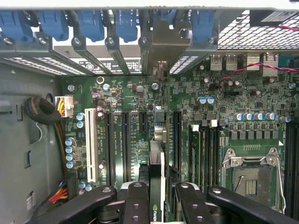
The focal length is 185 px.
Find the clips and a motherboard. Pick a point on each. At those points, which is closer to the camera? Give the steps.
Clips: pixel (88, 23), depth ≈ 9.5 cm
Motherboard: pixel (126, 97), depth ≈ 22.1 cm
Depths: 9.5 < 22.1
Answer: clips
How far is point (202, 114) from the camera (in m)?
0.224
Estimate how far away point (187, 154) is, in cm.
22.7
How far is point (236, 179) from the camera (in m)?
0.230
